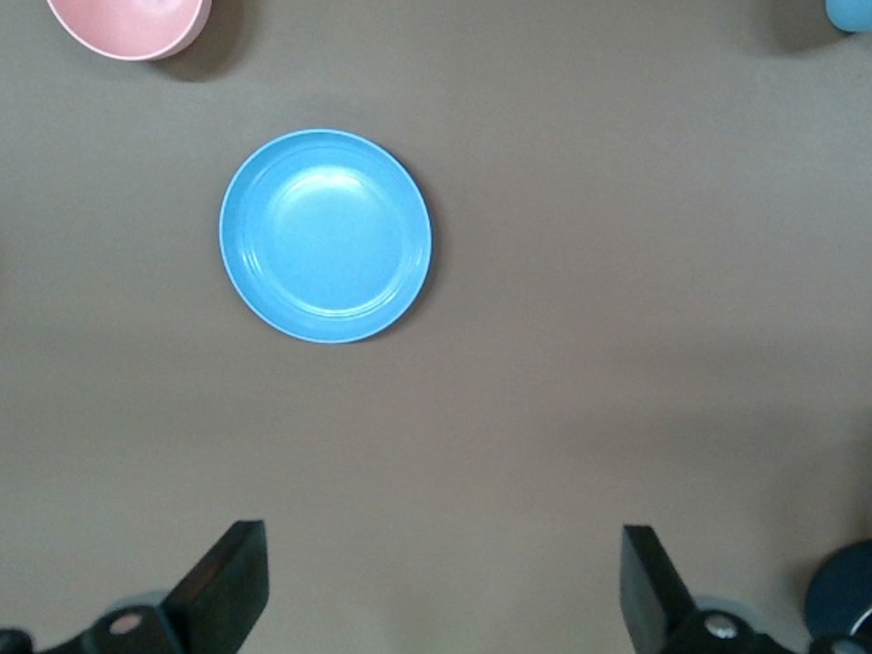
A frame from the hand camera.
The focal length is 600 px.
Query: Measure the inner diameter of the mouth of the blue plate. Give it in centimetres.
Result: 18.6 cm.
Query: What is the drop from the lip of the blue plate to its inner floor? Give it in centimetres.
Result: 1.6 cm.
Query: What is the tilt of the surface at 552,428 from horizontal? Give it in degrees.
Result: 0 deg.
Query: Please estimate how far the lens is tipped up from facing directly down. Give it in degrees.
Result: 14 deg.
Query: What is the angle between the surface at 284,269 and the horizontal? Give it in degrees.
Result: 1 deg.
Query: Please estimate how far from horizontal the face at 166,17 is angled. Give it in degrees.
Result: 10 deg.
